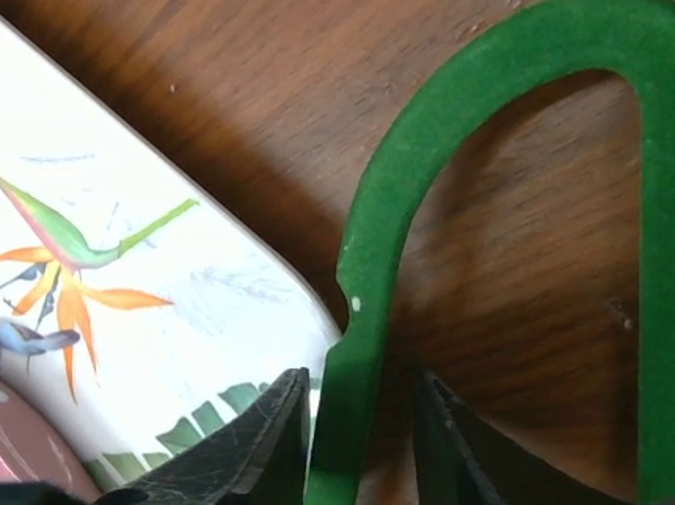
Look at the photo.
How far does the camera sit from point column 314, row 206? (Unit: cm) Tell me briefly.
It's roughly 15.1 cm from the lens.
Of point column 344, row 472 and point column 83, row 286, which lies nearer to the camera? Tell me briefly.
The closer one is point column 344, row 472.
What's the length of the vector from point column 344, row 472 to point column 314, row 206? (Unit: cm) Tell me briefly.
Roughly 6.3 cm in a straight line.
